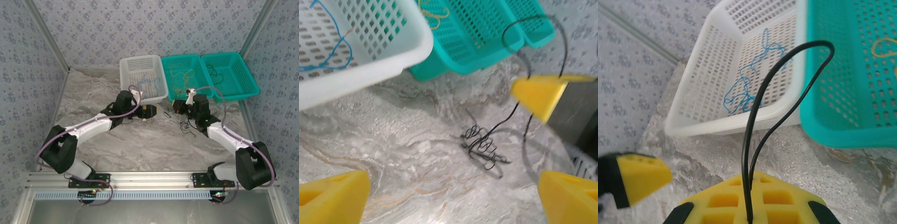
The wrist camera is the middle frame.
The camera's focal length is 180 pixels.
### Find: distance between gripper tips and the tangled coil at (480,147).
25.9 cm

